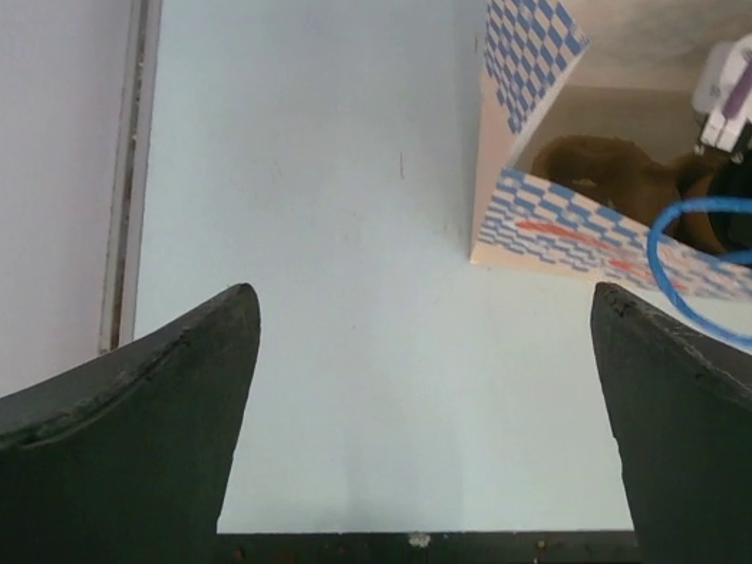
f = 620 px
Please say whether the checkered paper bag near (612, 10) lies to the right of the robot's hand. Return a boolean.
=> true
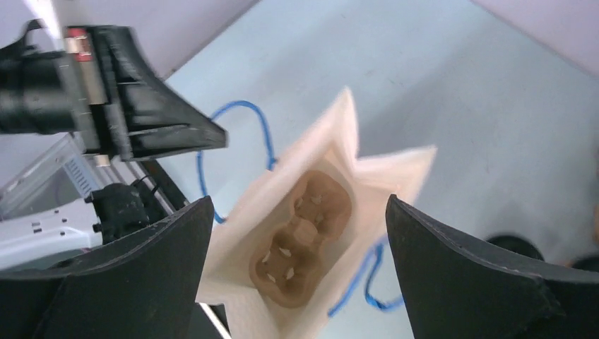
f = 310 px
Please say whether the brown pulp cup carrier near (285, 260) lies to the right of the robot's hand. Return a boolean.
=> false
